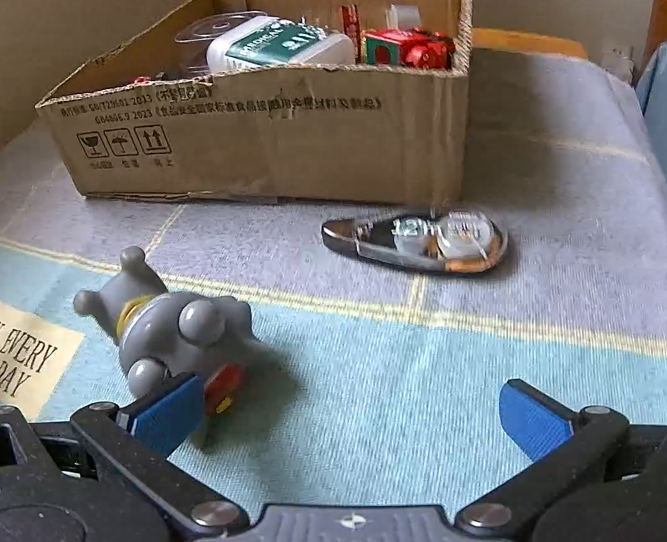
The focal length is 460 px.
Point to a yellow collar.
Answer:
[127,316]

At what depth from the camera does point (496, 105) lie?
0.991ft

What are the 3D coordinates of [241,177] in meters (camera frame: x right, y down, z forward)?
(-0.049, -0.050, 0.241)

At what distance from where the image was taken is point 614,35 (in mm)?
911

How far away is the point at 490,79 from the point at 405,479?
30.8cm

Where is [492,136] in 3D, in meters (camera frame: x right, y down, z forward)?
(0.101, -0.087, 0.276)

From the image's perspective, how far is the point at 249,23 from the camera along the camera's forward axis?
29.3 cm

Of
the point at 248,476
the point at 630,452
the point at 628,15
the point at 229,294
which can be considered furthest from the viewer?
the point at 628,15

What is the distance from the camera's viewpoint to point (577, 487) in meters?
0.06

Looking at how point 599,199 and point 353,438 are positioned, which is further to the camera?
point 599,199

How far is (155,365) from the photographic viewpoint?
0.477ft

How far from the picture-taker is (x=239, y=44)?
0.27 meters

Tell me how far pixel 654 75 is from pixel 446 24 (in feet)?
2.42

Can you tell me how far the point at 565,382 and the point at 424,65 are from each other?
21.8 cm

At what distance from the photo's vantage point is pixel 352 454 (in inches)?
6.11

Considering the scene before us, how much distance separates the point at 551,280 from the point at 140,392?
0.18 meters

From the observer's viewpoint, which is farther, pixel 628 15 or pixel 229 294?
pixel 628 15

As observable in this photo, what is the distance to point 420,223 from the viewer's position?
0.700 feet
